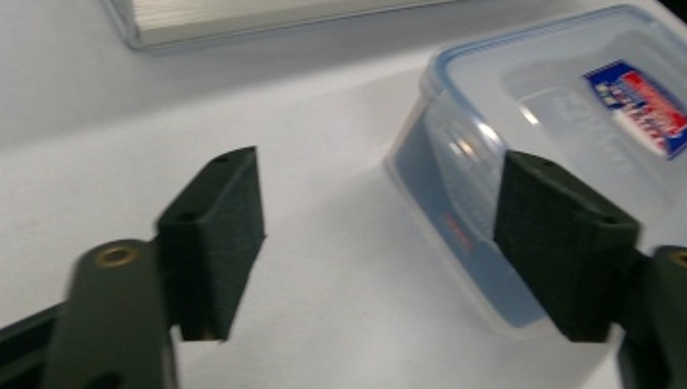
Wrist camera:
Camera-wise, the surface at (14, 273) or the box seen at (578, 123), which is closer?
surface at (14, 273)

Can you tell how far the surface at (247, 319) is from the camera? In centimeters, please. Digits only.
15.9

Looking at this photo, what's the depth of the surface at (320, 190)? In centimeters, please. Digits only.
19.9

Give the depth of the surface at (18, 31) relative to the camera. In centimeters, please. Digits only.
19.5

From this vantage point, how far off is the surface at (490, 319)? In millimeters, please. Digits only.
188

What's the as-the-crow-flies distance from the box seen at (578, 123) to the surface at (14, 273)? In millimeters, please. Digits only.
218

